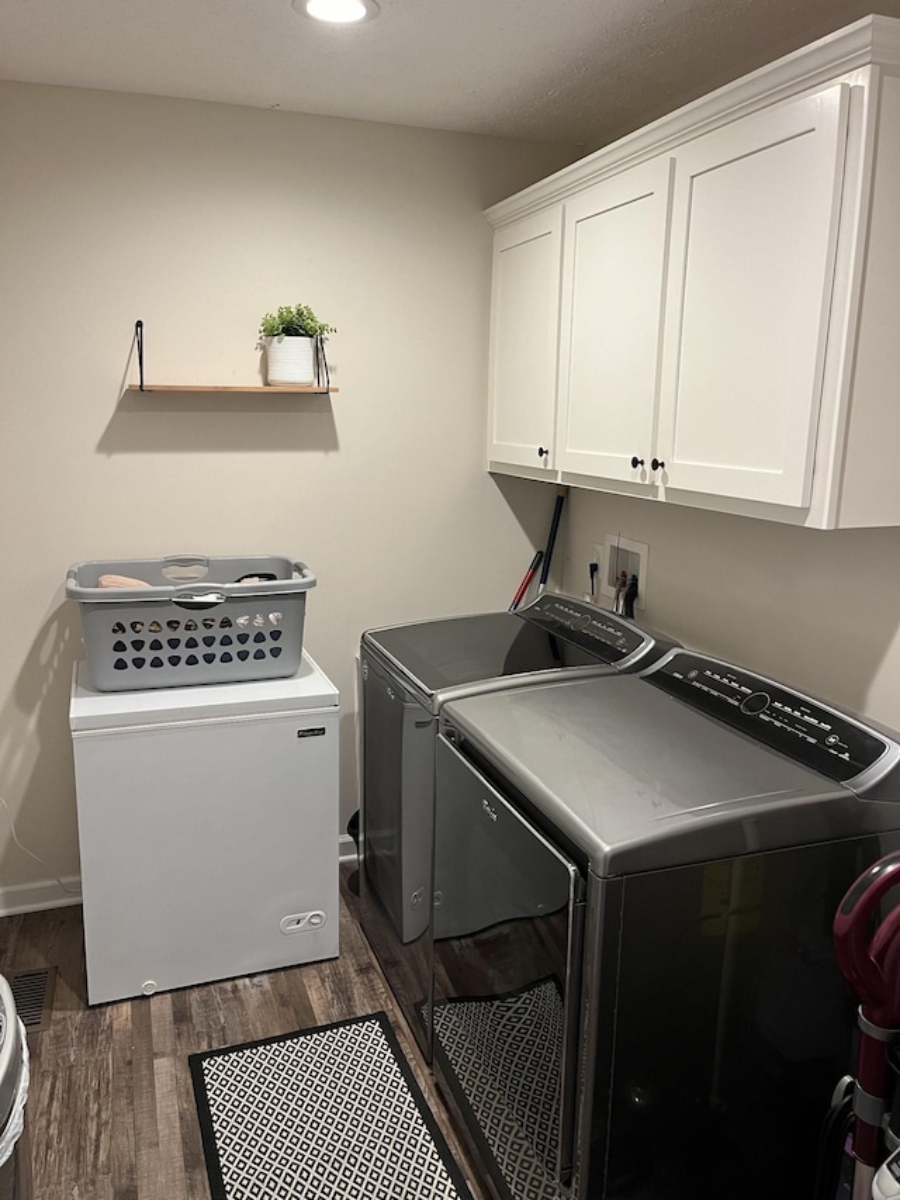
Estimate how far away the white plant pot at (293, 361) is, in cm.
272.9
